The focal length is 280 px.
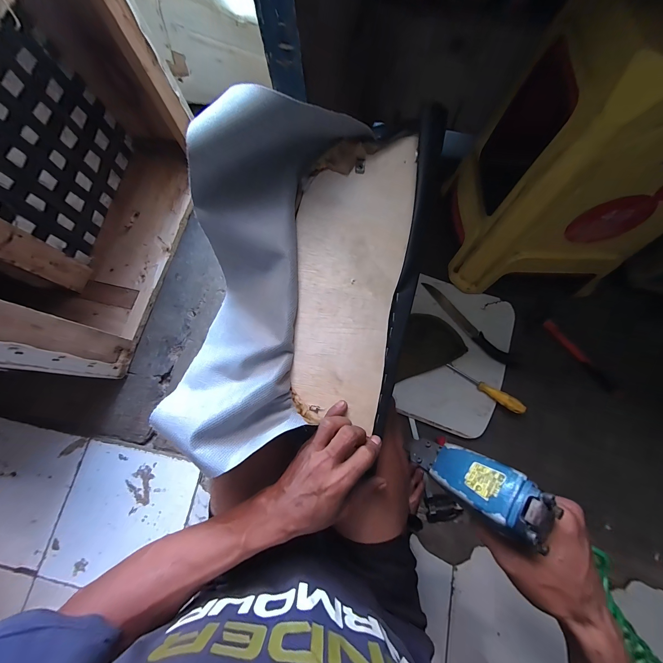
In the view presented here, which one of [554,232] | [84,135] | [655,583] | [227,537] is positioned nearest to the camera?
[227,537]

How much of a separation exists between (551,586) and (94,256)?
1098 millimetres

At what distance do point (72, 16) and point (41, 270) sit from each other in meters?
0.565

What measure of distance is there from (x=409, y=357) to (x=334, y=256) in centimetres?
40.8

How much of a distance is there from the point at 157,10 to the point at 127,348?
89.9 centimetres

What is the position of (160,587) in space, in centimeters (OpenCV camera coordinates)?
(-17.6, 26.3, 29.2)

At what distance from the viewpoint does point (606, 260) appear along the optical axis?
0.597m

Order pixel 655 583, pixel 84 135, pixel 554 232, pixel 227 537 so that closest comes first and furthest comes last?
pixel 227 537 < pixel 554 232 < pixel 655 583 < pixel 84 135

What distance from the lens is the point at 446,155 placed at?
70.1 centimetres

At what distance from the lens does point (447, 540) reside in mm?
616

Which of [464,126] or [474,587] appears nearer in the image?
[474,587]

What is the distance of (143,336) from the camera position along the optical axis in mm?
762

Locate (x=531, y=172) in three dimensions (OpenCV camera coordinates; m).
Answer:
(0.336, -0.268, 0.479)

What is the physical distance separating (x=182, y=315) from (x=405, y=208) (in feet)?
2.245

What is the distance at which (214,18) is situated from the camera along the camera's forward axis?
0.730 m

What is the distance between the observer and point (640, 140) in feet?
1.218

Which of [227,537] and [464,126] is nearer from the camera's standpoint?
[227,537]

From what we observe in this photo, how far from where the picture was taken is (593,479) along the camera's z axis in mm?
642

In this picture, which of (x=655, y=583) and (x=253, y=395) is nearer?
(x=253, y=395)

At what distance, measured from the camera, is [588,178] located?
0.427 meters

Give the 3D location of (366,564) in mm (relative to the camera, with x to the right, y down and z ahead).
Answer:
(49, 323, 394)

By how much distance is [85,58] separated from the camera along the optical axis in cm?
70.2

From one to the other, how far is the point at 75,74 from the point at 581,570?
1.289 meters
